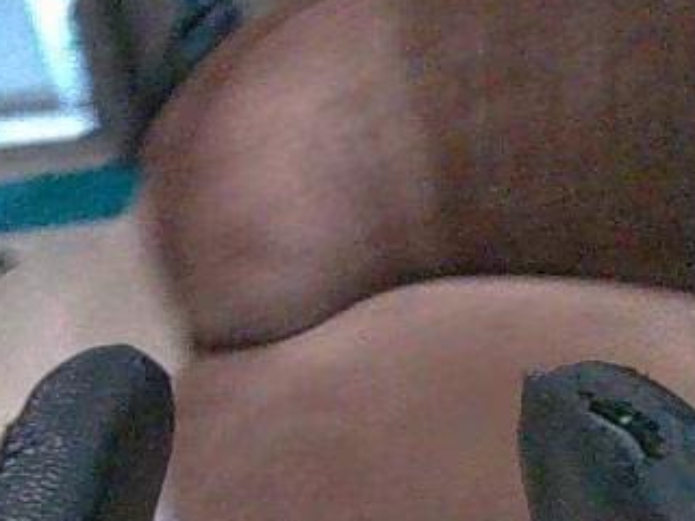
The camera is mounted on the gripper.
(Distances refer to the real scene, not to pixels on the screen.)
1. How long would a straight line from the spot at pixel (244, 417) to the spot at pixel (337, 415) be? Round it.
10 cm
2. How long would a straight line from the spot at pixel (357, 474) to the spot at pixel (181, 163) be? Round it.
37 cm
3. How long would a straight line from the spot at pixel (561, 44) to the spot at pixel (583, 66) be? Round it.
3 cm
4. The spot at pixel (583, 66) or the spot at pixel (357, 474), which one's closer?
the spot at pixel (357, 474)
